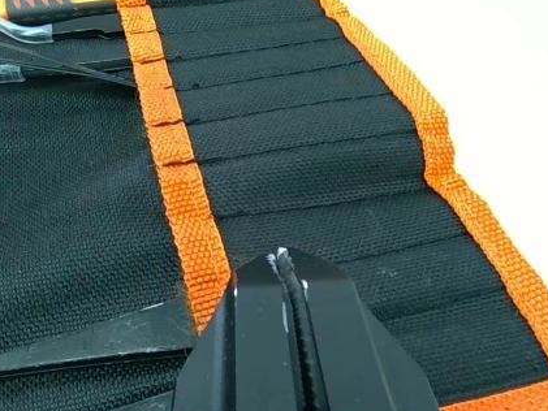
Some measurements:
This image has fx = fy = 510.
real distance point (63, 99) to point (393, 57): 10.0 centimetres.
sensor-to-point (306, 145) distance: 13.3 centimetres.
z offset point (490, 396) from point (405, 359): 2.9 centimetres.
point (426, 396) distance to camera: 6.4 centimetres.
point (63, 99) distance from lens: 14.3 centimetres.
